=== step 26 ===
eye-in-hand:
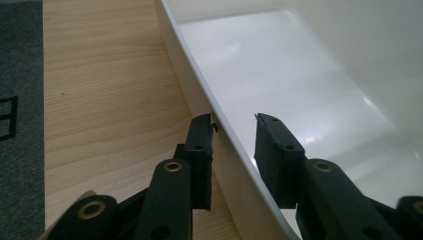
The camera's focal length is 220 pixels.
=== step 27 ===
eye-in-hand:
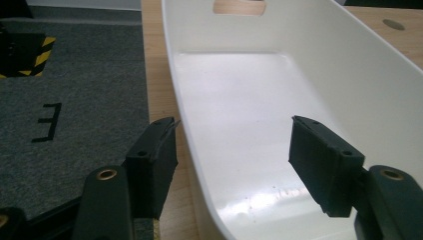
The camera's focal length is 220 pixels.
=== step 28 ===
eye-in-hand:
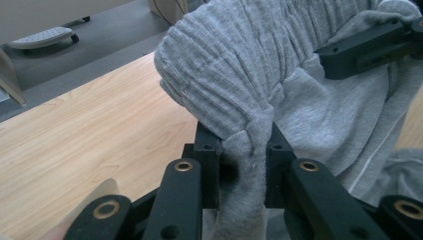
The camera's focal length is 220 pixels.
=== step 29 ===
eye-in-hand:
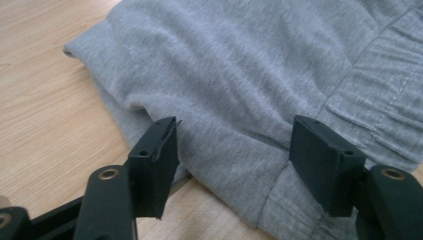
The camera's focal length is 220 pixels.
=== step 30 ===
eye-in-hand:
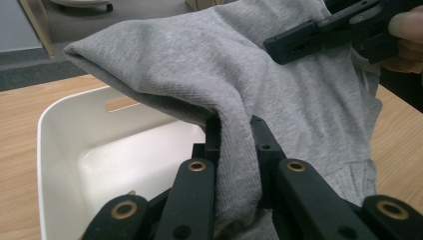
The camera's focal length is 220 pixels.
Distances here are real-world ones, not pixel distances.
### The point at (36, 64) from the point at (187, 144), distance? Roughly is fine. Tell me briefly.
Approximately 138 cm.

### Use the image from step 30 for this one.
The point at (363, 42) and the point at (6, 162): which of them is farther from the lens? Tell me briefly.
The point at (6, 162) is farther.

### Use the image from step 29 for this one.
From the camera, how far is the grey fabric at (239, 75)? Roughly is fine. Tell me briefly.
Around 12 cm.

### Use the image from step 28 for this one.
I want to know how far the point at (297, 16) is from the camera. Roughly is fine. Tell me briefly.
Somewhere near 10 cm.

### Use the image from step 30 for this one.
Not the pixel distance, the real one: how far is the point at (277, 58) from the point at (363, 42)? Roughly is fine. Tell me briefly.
approx 6 cm

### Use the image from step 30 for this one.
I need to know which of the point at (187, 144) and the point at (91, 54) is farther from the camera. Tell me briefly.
I'd go with the point at (187, 144).

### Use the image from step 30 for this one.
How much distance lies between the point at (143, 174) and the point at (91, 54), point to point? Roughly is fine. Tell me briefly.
approx 22 cm

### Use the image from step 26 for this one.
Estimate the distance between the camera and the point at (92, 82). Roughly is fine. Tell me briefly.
Close to 20 cm.

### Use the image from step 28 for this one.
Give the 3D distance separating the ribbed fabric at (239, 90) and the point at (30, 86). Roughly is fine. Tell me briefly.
They're about 171 cm apart.

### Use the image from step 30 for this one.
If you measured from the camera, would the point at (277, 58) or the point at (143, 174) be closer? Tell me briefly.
That would be the point at (277, 58).

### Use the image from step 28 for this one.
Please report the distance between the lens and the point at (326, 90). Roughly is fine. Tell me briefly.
Around 11 cm.

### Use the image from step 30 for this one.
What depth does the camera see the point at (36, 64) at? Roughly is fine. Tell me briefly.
The camera is 124 cm from the point at (36, 64).

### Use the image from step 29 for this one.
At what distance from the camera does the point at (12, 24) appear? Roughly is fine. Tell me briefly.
23 cm.

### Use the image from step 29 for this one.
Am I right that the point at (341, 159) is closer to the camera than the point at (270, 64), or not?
yes

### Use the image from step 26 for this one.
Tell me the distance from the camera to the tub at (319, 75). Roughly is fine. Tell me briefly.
The camera is 24 cm from the tub at (319, 75).

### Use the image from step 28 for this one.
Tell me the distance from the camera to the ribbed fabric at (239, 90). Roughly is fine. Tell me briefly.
I'd estimate 8 cm.

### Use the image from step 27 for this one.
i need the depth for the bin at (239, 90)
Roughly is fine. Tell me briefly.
27 cm from the camera.

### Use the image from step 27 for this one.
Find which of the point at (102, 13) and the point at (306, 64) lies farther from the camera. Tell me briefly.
The point at (102, 13) is farther.

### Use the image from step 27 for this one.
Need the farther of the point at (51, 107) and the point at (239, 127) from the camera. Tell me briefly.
My answer is the point at (51, 107).

